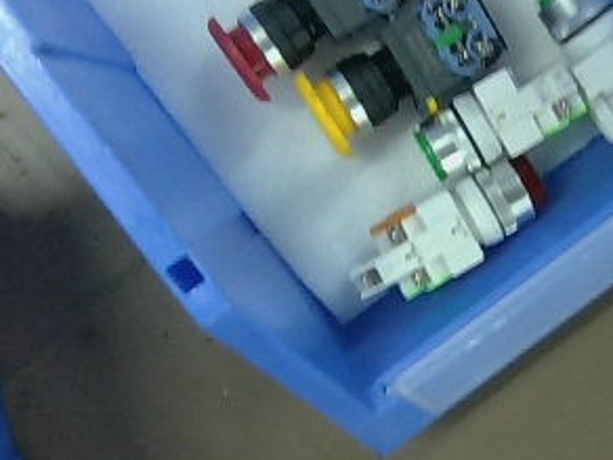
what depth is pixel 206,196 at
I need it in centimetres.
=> 37.3 cm
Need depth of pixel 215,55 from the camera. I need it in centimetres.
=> 40.3 cm
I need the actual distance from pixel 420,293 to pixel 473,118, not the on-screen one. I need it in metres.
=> 0.073 m
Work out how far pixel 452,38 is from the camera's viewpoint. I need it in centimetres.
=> 36.4 cm
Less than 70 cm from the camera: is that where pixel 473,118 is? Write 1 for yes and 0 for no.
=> 1
